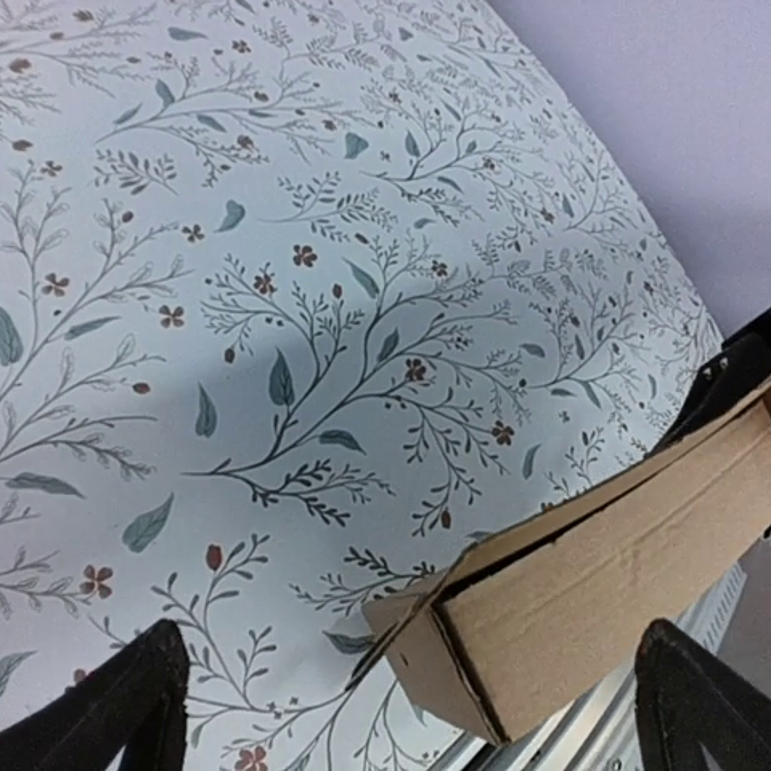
The estimated depth of the cardboard box at [506, 635] from the camera is 0.142 meters.
The left-right offset of the cardboard box at [506, 635] with respect to the end effector is 0.027 meters right.
